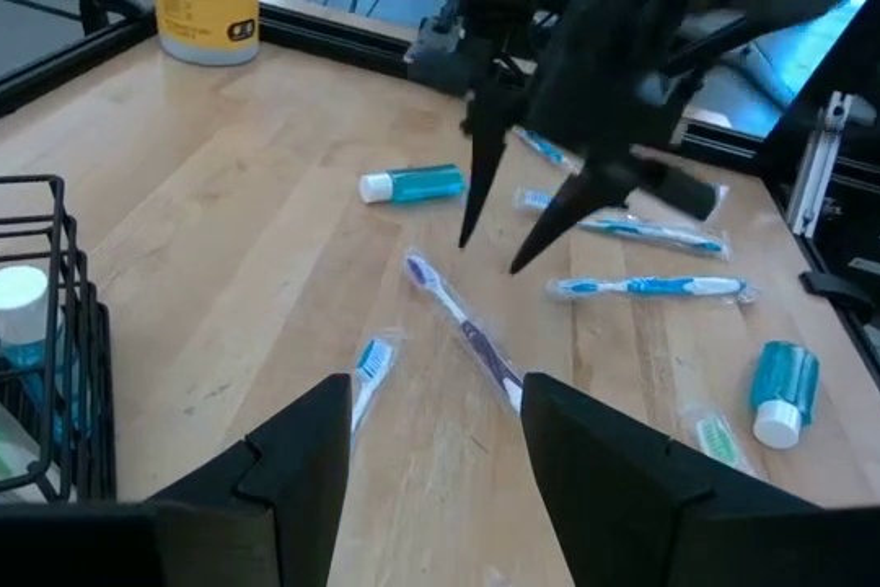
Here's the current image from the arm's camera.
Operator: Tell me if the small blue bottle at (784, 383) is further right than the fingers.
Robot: yep
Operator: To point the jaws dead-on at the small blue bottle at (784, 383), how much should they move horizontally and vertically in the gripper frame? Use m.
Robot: 0.249m to the right and 0.113m down
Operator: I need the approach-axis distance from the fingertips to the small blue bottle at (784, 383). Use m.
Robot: ~0.205m
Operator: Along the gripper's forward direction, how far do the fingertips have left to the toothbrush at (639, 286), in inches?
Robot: ~11.6in
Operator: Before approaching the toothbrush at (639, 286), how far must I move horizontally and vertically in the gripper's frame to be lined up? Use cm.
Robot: 18.8cm to the right and 7.6cm down
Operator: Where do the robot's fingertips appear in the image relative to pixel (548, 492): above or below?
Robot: above
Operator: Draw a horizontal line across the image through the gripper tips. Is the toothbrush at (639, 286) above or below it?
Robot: above
